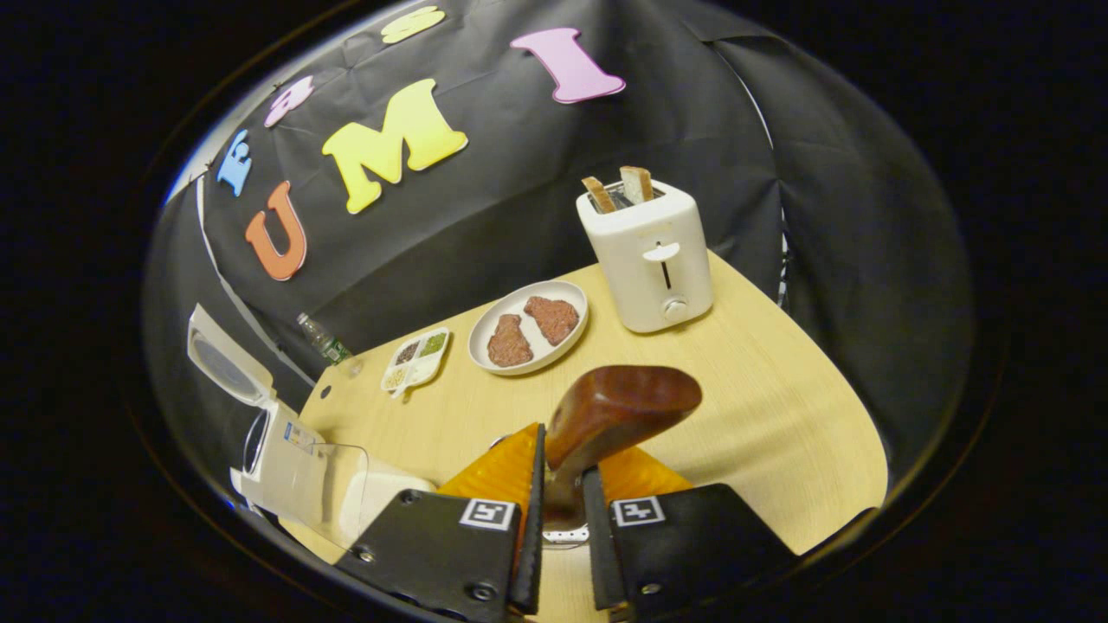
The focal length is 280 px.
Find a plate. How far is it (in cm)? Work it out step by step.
Pixel: (571, 298)
Opposite edges: (472, 357), (586, 301)
Span in pixels = sqrt((586 - 472)^2 + (357 - 301)^2) = 127 px
Physical span: about 20.7 cm
Depth = focal length * physical span / span in pixels = 280 * 20.7 / 127 = 45.6 cm
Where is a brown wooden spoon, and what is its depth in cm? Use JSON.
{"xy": [619, 402], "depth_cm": 6.6}
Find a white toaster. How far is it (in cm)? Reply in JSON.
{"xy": [649, 251], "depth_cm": 26.1}
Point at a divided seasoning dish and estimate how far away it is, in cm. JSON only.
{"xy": [418, 360], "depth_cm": 50.1}
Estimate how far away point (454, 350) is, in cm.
50.1
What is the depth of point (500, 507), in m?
0.06
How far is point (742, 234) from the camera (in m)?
0.63
